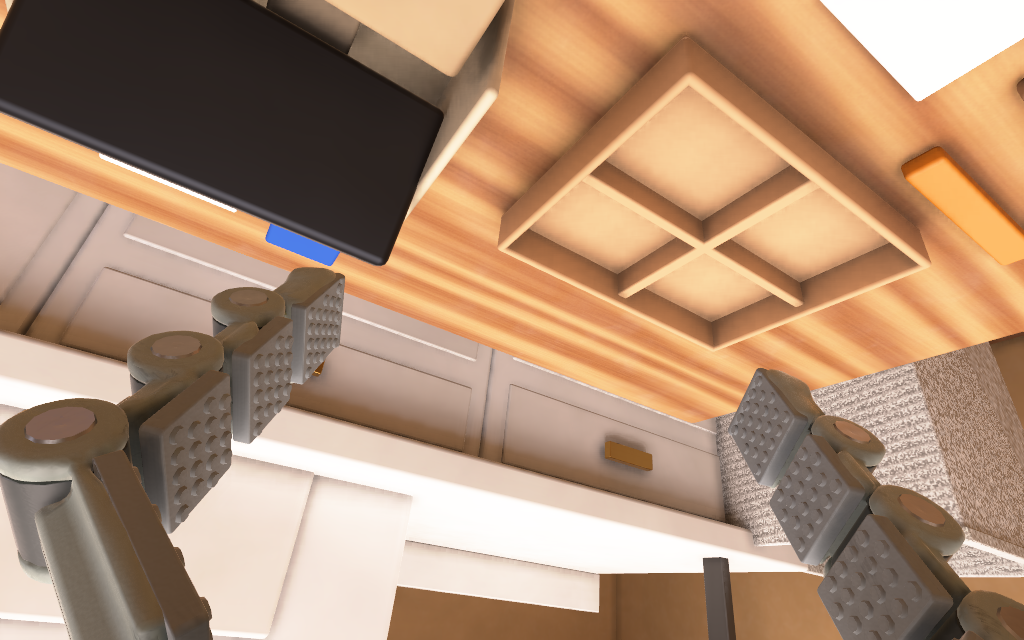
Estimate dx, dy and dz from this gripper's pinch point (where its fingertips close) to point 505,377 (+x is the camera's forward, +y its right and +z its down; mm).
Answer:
(1022, -24, 119)

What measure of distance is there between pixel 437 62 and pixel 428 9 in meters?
0.023

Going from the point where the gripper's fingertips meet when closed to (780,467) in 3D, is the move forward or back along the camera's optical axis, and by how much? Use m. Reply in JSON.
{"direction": "back", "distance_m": 0.018}

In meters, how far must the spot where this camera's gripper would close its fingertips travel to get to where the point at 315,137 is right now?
0.173

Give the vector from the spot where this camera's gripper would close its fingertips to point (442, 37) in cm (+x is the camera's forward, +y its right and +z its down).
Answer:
(7.0, -3.8, -12.8)

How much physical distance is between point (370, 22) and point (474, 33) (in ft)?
0.142

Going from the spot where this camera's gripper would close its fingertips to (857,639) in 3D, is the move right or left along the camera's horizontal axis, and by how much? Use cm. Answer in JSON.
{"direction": "right", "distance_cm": 5.3}

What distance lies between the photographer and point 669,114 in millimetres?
305

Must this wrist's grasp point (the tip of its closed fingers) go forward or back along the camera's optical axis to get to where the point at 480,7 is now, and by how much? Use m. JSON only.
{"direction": "forward", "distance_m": 0.057}

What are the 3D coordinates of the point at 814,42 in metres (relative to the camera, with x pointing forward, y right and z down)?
(0.267, 0.154, -0.141)

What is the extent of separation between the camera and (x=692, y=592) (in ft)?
8.400

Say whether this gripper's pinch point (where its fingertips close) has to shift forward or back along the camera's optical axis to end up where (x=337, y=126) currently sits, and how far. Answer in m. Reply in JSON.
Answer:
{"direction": "forward", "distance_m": 0.104}

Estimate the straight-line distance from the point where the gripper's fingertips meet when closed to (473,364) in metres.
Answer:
0.996

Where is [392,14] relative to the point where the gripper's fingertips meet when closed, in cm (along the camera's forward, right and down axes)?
(6.3, -5.8, -13.4)

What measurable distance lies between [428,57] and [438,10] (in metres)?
0.022

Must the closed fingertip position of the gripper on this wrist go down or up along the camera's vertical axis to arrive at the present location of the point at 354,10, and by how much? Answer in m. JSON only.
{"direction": "up", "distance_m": 0.136}

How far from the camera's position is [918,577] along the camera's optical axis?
8.4 centimetres

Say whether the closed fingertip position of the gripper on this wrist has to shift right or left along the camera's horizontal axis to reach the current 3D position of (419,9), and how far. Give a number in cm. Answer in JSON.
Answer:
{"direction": "left", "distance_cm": 4.6}

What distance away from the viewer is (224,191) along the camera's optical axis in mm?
236

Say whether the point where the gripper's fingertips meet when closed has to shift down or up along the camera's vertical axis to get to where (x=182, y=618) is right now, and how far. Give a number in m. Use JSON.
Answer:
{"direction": "down", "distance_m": 0.022}
